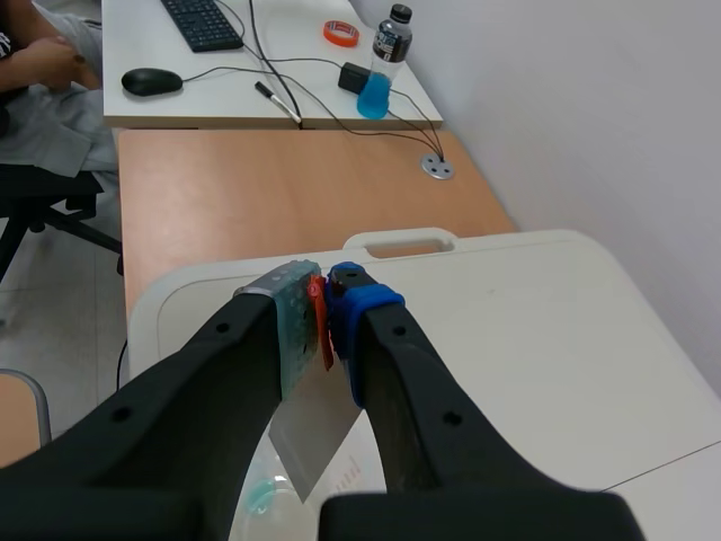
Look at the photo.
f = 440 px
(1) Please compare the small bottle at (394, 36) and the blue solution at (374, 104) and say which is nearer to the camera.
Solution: The small bottle.
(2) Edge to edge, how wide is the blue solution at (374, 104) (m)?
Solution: 0.056 m.
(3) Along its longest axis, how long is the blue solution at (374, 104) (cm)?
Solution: 8.6 cm.
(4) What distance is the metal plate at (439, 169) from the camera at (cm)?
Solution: 89.6 cm.
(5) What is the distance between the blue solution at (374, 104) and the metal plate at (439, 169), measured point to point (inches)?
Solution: 7.6 in.
